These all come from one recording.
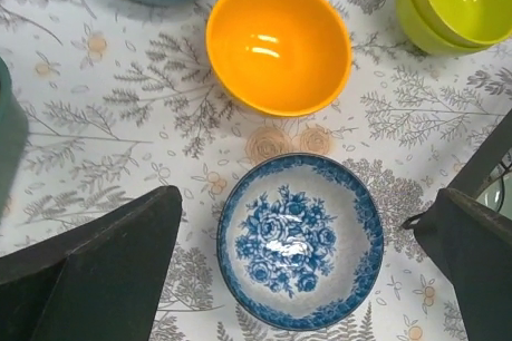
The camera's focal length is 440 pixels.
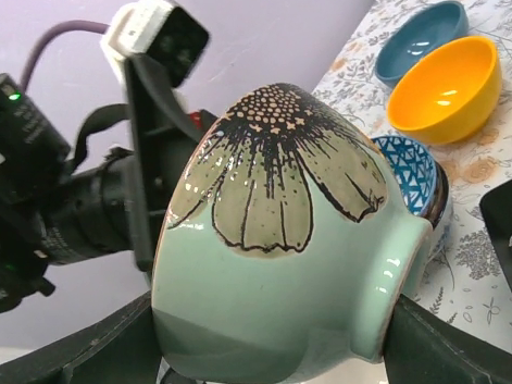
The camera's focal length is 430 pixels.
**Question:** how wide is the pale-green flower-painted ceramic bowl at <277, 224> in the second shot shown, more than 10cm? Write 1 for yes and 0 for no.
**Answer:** 0

